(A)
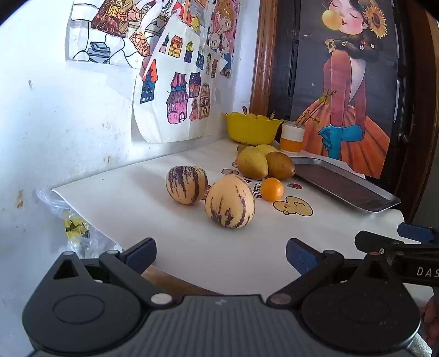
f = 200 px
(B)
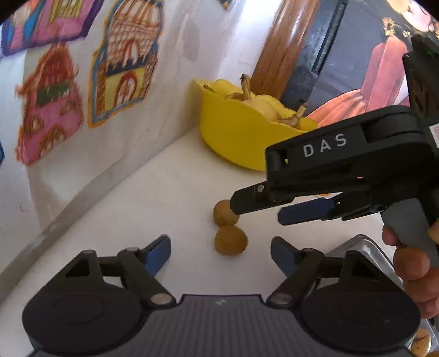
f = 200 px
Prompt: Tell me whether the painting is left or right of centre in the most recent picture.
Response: left

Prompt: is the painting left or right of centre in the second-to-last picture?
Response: right

